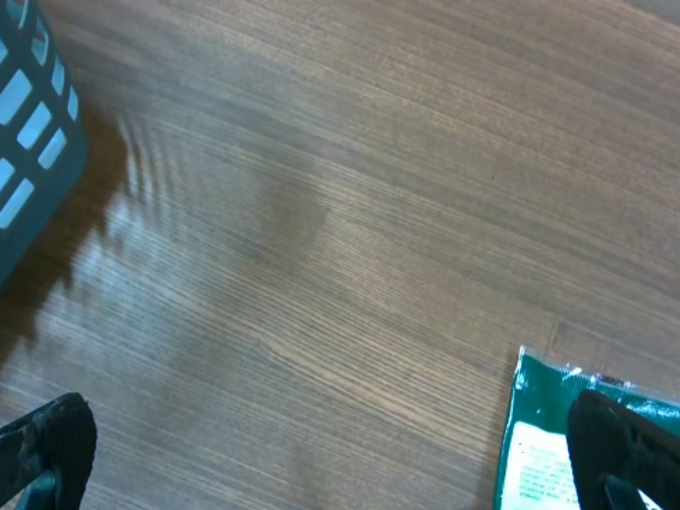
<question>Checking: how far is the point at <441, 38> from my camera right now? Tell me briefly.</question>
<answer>The point at <441, 38> sits 34.4cm from the camera.</answer>
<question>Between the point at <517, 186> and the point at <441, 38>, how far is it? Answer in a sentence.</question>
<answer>The 3D distance between the point at <441, 38> and the point at <517, 186> comes to 12.6cm.</answer>
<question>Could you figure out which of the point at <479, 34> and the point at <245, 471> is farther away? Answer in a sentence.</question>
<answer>Looking at the point at <479, 34> and the point at <245, 471>, the one further back is the point at <479, 34>.</answer>
